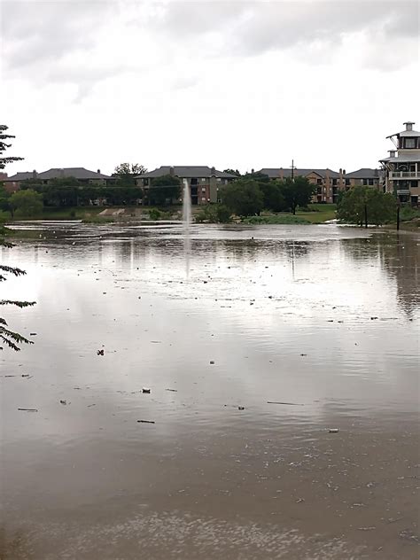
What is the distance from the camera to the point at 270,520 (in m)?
7.04

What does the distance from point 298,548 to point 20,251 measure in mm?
37635

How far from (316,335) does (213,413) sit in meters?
5.72

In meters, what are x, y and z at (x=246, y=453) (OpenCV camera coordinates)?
(0.43, 2.02, 8.72)

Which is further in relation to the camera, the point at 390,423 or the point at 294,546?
the point at 390,423

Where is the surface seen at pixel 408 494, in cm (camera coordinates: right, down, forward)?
(198, 214, 746)

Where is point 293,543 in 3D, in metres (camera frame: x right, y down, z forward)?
(0.74, 2.32, 6.61)

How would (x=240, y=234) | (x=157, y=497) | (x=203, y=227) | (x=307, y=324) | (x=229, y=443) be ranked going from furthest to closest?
(x=203, y=227)
(x=240, y=234)
(x=307, y=324)
(x=229, y=443)
(x=157, y=497)

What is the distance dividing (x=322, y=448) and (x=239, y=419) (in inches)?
58.1

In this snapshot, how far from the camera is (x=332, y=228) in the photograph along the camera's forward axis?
73000 millimetres

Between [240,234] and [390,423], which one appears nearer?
[390,423]

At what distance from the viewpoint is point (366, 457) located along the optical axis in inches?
334

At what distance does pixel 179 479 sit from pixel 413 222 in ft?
211

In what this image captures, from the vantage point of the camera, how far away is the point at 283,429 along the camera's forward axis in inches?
374

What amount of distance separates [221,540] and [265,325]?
33.0 ft

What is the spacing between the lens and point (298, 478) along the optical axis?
7961mm

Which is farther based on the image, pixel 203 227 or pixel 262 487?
pixel 203 227

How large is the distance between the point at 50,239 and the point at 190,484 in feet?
164

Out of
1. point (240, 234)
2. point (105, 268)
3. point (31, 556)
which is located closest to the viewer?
point (31, 556)

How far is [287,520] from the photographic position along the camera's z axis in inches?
277

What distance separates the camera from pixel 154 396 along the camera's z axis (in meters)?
11.0

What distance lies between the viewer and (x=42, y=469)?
27.3 ft

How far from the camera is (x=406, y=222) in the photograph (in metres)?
70.6
